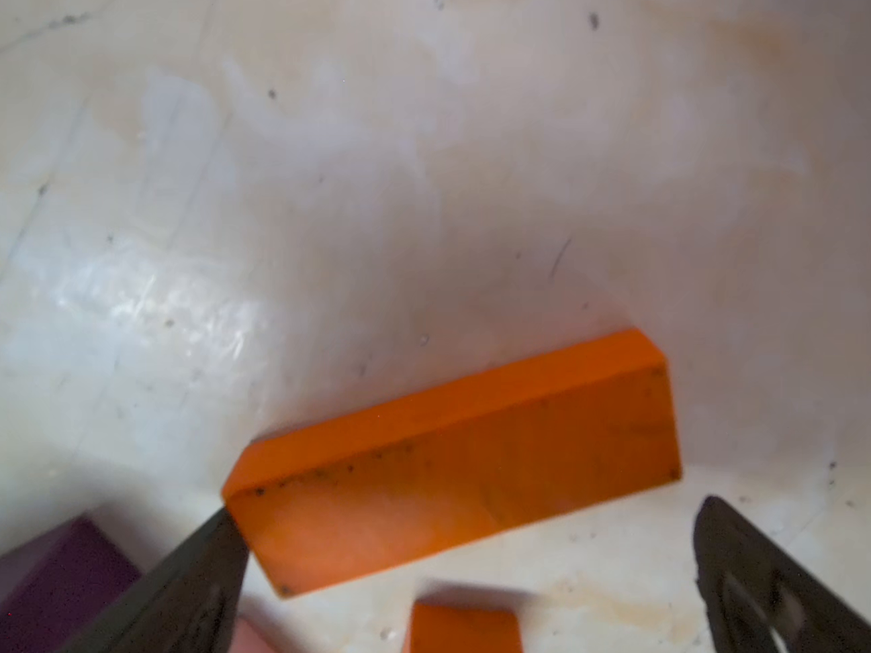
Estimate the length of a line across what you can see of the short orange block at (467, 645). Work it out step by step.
Physical span ≈ 2.9 cm
Endpoints: (403, 645), (521, 645)
Span in the image = 521 − 403 = 118 px
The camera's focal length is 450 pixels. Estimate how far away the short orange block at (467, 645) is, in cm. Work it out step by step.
Depth = focal length × physical span / span in the image = 450 × 2.9 / 118 = 11.1 cm
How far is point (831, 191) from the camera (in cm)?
9.4
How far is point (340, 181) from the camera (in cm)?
8.5
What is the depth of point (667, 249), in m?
0.095
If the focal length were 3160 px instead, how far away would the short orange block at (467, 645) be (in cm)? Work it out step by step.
Depth = focal length × physical span / span in the image = 3160 × 2.9 / 118 = 77.7 cm
